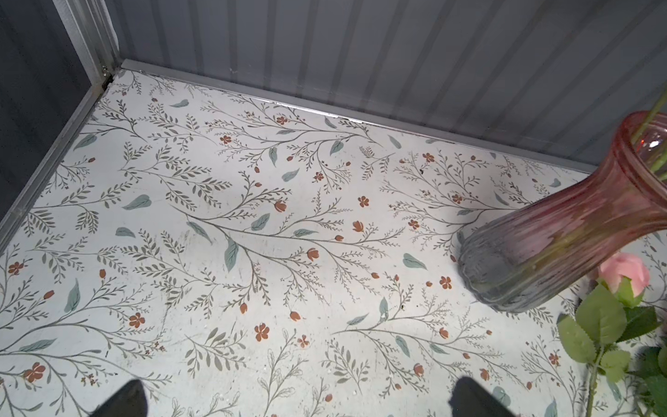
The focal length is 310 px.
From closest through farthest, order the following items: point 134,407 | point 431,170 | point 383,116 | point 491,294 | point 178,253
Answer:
1. point 134,407
2. point 178,253
3. point 491,294
4. point 431,170
5. point 383,116

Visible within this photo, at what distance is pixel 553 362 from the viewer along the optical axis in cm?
39.2

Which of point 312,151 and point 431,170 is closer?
point 312,151

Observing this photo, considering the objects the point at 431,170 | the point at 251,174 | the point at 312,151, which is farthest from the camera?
the point at 431,170

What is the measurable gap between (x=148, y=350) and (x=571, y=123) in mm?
689

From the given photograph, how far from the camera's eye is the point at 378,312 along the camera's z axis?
366 mm

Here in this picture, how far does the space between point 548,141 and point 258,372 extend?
60.2 cm

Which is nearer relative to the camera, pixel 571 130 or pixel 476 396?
pixel 476 396

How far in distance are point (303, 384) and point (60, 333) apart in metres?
0.243

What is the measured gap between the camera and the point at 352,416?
30.4cm

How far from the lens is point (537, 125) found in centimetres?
57.2

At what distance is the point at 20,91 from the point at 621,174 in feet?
2.030

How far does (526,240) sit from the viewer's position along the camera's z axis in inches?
13.36

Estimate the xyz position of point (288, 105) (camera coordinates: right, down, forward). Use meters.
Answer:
(-0.076, -0.154, 0.502)

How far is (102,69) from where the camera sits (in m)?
0.470

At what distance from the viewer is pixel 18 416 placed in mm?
233

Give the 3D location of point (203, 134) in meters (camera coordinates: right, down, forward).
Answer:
(-0.189, -0.098, 0.430)

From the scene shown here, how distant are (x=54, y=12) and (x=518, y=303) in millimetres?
679

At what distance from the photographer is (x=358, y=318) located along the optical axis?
0.356 metres

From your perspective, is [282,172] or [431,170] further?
[431,170]

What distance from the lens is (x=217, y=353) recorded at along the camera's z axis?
0.299 metres

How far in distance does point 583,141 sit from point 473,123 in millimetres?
193

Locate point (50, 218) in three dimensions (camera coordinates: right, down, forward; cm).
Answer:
(-32.3, 1.0, 31.8)
